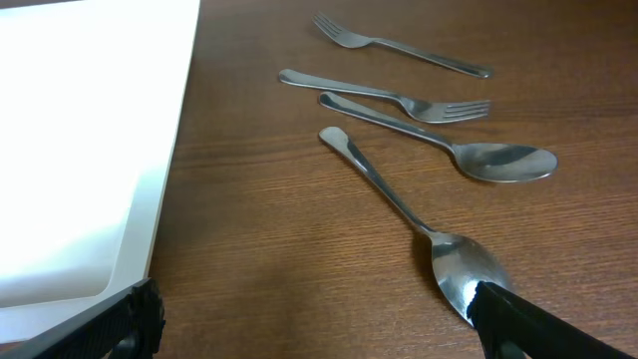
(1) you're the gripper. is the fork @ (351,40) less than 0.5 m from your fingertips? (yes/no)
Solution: yes
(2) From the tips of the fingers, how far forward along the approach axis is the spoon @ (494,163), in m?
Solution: 0.146
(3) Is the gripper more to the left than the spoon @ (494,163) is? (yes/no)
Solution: yes
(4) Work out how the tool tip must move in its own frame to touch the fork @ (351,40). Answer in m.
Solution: right 0.036, up 0.062, forward 0.305
